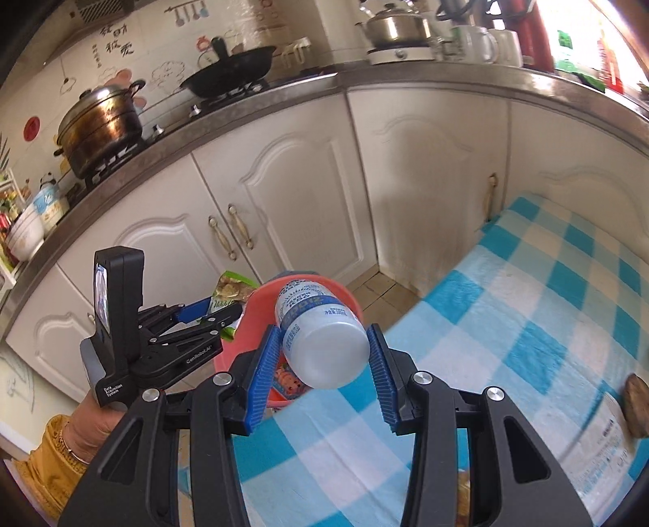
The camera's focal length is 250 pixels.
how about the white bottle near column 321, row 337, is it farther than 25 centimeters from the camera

No.

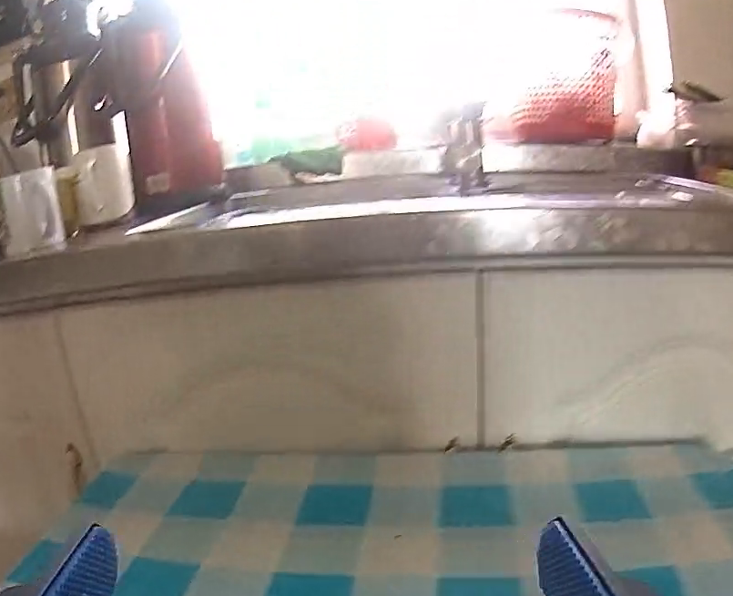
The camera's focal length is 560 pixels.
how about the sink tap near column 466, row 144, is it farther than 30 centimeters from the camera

Yes.

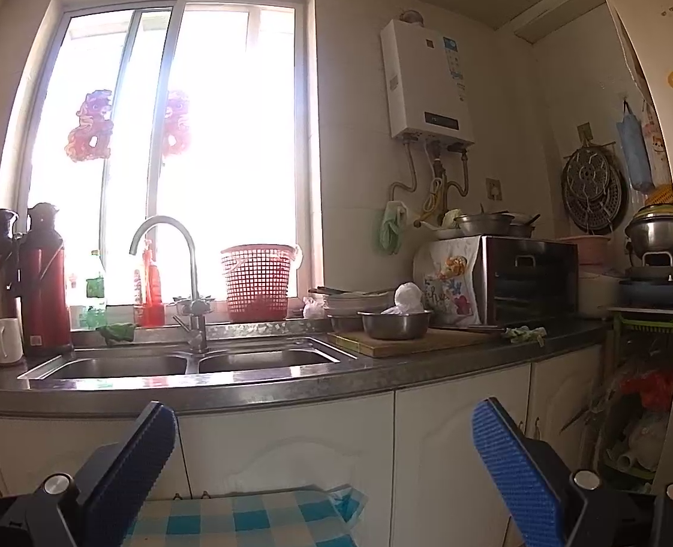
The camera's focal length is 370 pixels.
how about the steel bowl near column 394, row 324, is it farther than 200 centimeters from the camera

No.

